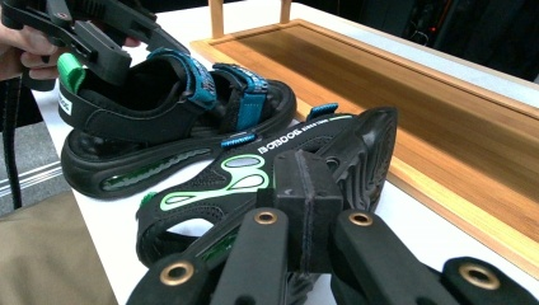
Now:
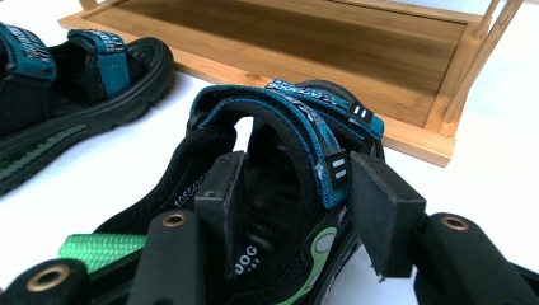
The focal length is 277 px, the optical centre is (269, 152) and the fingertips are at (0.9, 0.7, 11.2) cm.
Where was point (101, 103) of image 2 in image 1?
[229, 134]
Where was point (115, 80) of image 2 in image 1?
[248, 116]
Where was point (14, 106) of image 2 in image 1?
[170, 123]
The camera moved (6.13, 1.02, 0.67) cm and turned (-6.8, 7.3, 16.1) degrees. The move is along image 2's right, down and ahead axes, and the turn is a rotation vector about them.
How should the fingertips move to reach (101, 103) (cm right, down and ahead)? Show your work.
Same point in image 1: (229, 134)
Lens distortion: small
Corrected for the turn = (229, 134) rotated by (6.8, -7.3, -16.1) degrees = (183, 117)
Disparity in x = 183 - 101 = 82 px
Pixels from centre = 183 - 269 = -86 px
Depth = (focal length × move right - pixels from centre × move ahead) / disparity = (277 × 6.13 - (-86) × 0.67) / 82 = (1698.01 - (-57.62)) / 82 = 1755.63 / 82 = 21.4 cm
Right of the camera ≈ -13.1 cm
Down from the camera ≈ -3.8 cm
From the fingertips = (right, down, depth) - fingertips = (-13.1, -3.8, 21.4) - (0.9, 0.7, 11.2) = (-14.0, -4.5, 10.2) cm
Would the fingertips close on that exact spot? no
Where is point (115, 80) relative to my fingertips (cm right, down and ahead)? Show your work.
Same point in image 1: (248, 116)
Lens distortion: small
Corrected for the turn = (248, 116) rotated by (6.8, -7.3, -16.1) degrees = (197, 94)
Disparity in x = 197 - 115 = 82 px
Pixels from centre = 197 - 269 = -72 px
Depth = (focal length × move right - pixels from centre × move ahead) / disparity = (277 × 6.13 - (-72) × 0.67) / 82 = (1698.01 - (-48.24)) / 82 = 1746.25 / 82 = 21.3 cm
Right of the camera = (x - centre x) × depth / focal length = (115 - 269) × 21.3 / 277 = -11.8 cm
Down from the camera = (y - centre y) × depth / focal length = (80 - 152) × 21.3 / 277 = -5.5 cm
From the fingertips = (right, down, depth) - fingertips = (-11.8, -5.5, 21.3) - (0.9, 0.7, 11.2) = (-12.7, -6.2, 10.1) cm
Would the fingertips close on that exact spot? no
